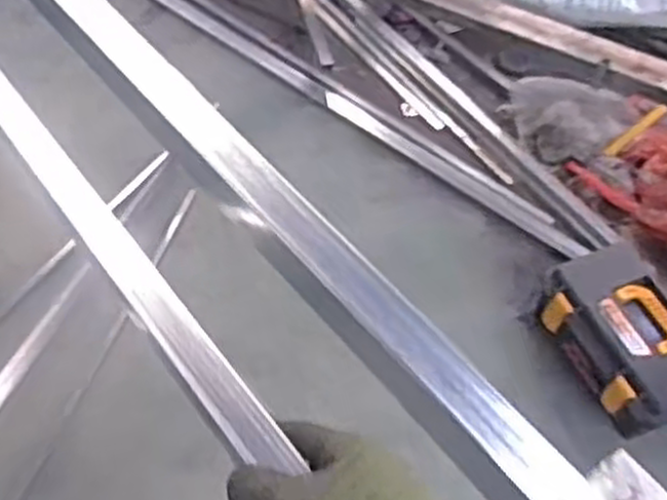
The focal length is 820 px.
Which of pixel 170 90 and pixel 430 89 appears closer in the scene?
pixel 170 90

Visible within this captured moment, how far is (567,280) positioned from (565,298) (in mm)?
31

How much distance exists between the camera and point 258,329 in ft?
5.037

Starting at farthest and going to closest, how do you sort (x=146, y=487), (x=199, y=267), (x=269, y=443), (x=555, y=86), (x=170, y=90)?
(x=555, y=86) → (x=199, y=267) → (x=146, y=487) → (x=170, y=90) → (x=269, y=443)

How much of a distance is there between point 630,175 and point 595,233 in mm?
160

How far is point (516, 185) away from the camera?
1800 millimetres

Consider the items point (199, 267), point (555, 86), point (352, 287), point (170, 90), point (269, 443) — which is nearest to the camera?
point (269, 443)

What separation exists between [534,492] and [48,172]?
423mm

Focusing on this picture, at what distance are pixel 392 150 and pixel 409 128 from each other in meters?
0.135

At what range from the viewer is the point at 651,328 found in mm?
1464

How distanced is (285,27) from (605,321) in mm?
986

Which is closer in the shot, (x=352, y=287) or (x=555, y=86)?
(x=352, y=287)

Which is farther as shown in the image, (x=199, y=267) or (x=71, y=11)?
(x=199, y=267)

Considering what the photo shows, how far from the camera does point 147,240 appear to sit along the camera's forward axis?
5.321ft

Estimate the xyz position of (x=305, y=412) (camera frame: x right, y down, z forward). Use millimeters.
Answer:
(-53, 290, 1477)

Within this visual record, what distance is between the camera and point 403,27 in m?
1.970

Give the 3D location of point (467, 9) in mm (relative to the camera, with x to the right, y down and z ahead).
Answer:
(274, -500, 1738)

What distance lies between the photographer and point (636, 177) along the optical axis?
68.93 inches

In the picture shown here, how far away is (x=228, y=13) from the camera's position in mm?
2008

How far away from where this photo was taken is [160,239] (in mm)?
1623

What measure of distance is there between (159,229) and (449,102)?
0.733 meters

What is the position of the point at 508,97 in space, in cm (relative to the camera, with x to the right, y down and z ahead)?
(38.3, -34.1, 187.3)

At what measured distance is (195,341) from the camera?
54.6 centimetres
